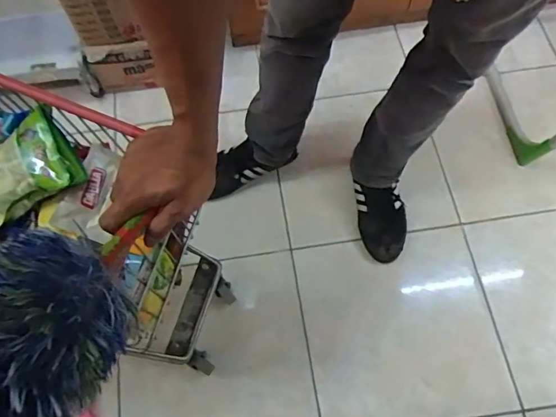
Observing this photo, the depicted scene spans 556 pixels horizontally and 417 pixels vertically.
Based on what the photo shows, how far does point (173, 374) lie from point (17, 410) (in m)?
0.637

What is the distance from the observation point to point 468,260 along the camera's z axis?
101.4cm

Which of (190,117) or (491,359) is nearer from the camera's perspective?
(190,117)

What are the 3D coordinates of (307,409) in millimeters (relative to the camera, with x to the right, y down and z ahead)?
(61, 408, 919)

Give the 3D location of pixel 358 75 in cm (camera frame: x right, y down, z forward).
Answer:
(21.0, -34.6, 118.2)

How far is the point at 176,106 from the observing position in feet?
1.350

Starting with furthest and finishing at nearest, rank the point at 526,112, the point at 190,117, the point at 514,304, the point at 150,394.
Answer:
the point at 526,112 > the point at 514,304 > the point at 150,394 > the point at 190,117

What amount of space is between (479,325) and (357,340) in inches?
10.17

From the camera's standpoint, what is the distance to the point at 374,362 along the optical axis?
93.4 centimetres

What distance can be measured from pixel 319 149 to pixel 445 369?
577mm

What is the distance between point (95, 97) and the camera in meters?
1.128

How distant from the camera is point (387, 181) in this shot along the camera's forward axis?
0.980 meters

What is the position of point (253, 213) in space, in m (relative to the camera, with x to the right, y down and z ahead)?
(-0.056, 0.012, 1.046)

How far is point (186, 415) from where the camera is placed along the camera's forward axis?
2.924 feet

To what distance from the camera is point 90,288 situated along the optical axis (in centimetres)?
37.2

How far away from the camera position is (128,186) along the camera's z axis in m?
0.432

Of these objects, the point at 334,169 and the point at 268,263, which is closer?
the point at 268,263

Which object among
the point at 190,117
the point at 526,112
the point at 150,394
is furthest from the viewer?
the point at 526,112

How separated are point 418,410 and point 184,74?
80.0 centimetres

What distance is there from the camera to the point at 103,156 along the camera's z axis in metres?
0.581

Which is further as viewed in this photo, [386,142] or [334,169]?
[334,169]

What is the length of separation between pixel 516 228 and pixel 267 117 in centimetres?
63.2

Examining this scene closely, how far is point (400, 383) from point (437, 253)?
29.2 centimetres
